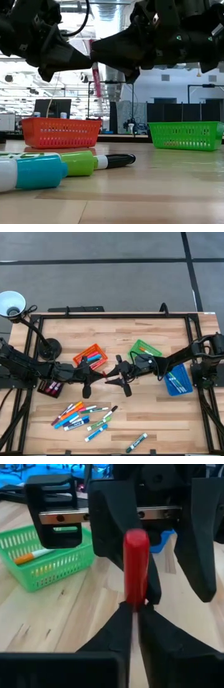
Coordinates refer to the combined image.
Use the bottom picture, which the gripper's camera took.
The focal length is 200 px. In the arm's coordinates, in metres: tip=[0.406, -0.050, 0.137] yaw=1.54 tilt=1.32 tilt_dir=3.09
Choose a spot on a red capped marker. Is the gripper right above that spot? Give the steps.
Red capped marker: at (136, 566)
Spot straight below the gripper: (135, 613)
Offset right in the picture ≈ -0.005 m
Offset up in the picture ≈ -0.008 m (as if seen from straight overhead; perspective puts the point's pixel above the landing spot)
Picture right, in the arm's axes = (cos(yaw), sin(yaw)) = (cos(1.54), sin(1.54)) = (0.031, 1.000)
Picture up, in the arm's axes = (-sin(yaw), cos(yaw)) = (-1.000, 0.031)
Move = offset right × picture right + offset up × picture up = -0.005 × (0.031, 1.000) + (-0.008) × (-1.000, 0.031) = (0.008, -0.005) m
Target = tip + move = (0.406, -0.050) + (0.008, -0.005) = (0.414, -0.055) m
Distance to move = √(0.008² + (-0.005)²) = 0.009 m
Lined up (within 0.02 m)? 0.009 < 0.02, so yes
